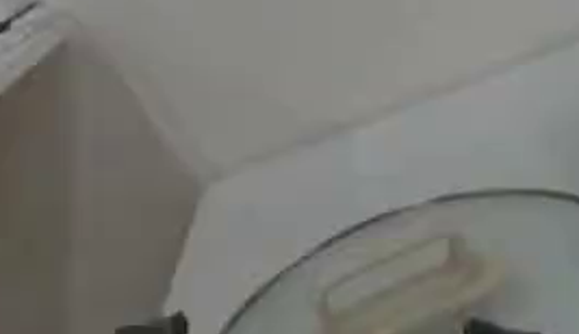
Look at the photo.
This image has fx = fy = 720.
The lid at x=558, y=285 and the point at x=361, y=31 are 34 cm apart.
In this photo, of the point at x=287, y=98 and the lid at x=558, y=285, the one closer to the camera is the lid at x=558, y=285.
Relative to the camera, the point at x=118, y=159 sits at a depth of 73 cm.
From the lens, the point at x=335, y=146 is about 68 cm away.
